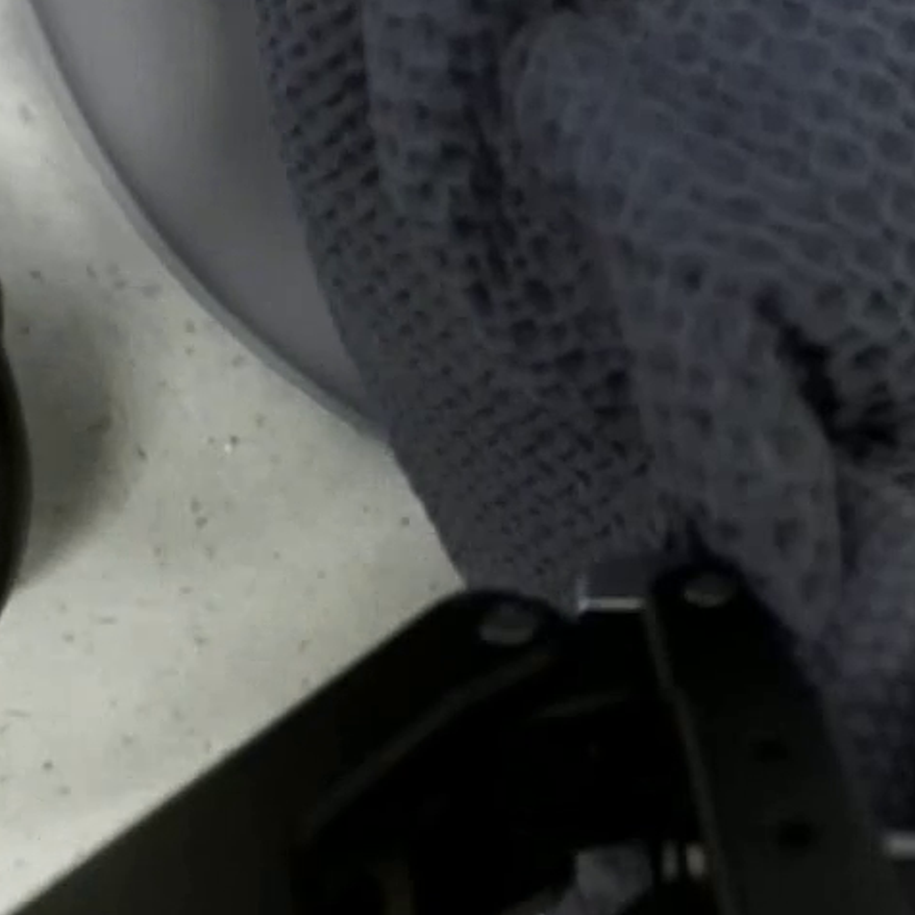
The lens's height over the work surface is 23.7 cm.
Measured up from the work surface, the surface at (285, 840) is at 17.0 cm.
